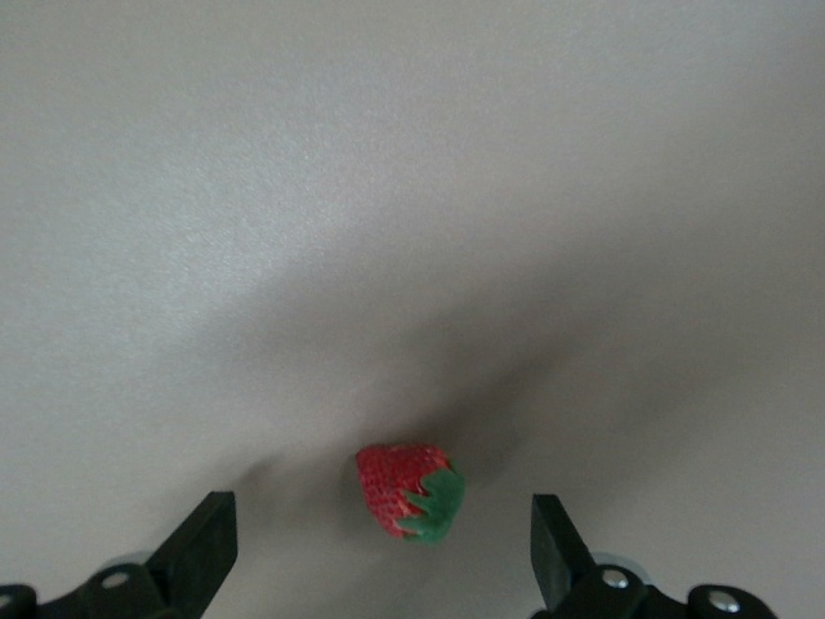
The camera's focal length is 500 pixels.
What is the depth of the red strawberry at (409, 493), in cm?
16.7
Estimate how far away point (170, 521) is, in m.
0.171
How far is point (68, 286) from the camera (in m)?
0.161
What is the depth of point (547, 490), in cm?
18.8
